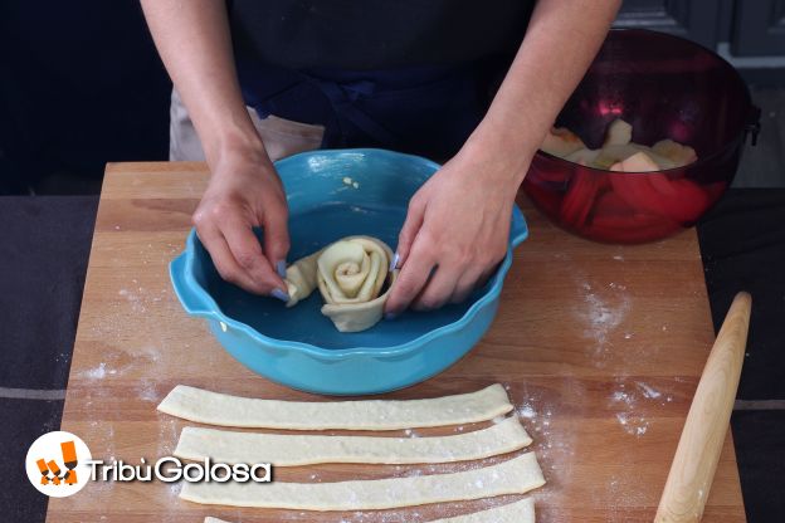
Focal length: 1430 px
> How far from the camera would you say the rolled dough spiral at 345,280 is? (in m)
The depth is 1.32 metres.
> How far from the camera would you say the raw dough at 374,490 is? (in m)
The depth is 1.22 metres.
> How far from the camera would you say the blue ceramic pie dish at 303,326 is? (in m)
The depth is 1.32 metres.
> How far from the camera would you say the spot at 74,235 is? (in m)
The depth is 1.62 metres.
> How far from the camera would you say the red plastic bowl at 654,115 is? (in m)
The depth is 1.46 metres.
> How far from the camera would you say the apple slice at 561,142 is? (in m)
The depth is 1.41 metres.
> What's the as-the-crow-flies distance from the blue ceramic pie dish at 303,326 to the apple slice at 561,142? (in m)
Just about 0.32 metres.
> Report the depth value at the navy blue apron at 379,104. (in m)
Maybe 1.45 metres.
